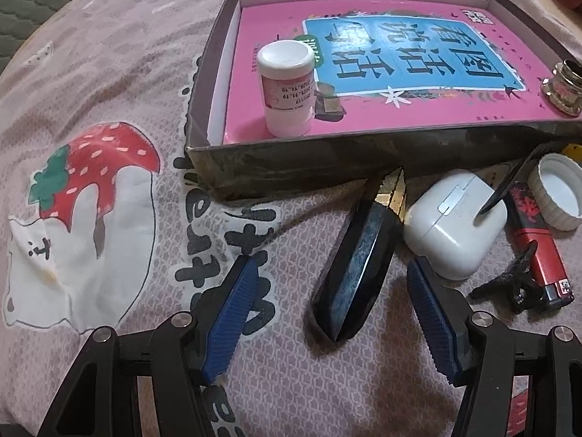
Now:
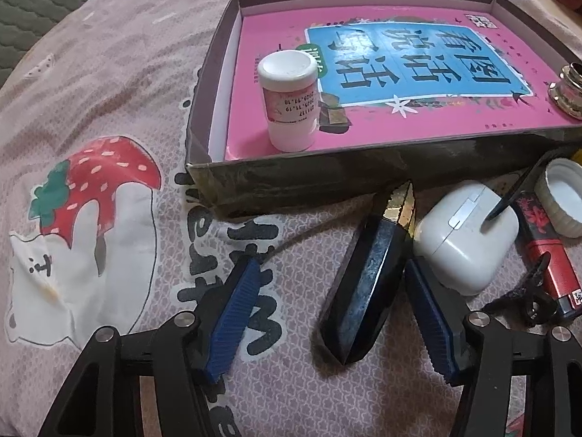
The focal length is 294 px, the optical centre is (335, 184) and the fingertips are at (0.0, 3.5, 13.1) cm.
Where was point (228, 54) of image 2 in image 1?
[227, 43]
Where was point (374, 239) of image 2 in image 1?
[366, 221]
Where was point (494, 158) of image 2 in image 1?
[484, 148]
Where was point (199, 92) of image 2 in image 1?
[199, 80]
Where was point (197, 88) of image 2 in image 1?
[196, 76]
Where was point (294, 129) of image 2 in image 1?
[290, 116]
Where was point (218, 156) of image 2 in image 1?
[216, 141]
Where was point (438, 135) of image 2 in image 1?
[429, 124]
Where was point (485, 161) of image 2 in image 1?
[475, 151]
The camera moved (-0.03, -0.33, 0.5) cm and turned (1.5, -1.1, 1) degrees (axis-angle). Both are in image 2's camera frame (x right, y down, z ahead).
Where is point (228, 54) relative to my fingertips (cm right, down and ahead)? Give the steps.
Match in image 1: (227, 43)
Lens distortion: too large to triangulate
Depth ≈ 19.5 cm
Right of the camera ≈ -8.0 cm
Down from the camera ≈ -9.7 cm
Offset = (right, down, depth) - fingertips = (-8.0, -9.7, 19.5) - (0.0, 3.5, 13.1) = (-8.0, -13.2, 6.4) cm
Between the fingers? no
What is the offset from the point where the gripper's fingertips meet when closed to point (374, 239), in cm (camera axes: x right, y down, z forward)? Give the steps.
Match in image 1: (366, 221)
Lens distortion: small
Corrected for the turn = (366, 221) rotated by (-1.5, 1.1, -1) degrees = (373, 228)
Shift in y = 228 - 239 = -11 px
Pixels from centre = 228 - 184 = 44 px
Depth = (focal length × move down - pixels from centre × move ahead) / shift = (294 × (-0.33) - 44 × 0.5) / (-11) = (-97.02 - 22) / (-11) = -119.02 / (-11) = 10.8 cm
Right of the camera = (x - centre x) × depth / focal length = (374 - 335) × 10.8 / 294 = 1.4 cm
Down from the camera = (y - centre y) × depth / focal length = (239 - 184) × 10.8 / 294 = 2.0 cm
Offset = (right, down, depth) - fingertips = (1.4, 2.0, 10.8) - (0.0, 3.5, 13.1) = (1.4, -1.5, -2.3) cm
Between the fingers? no
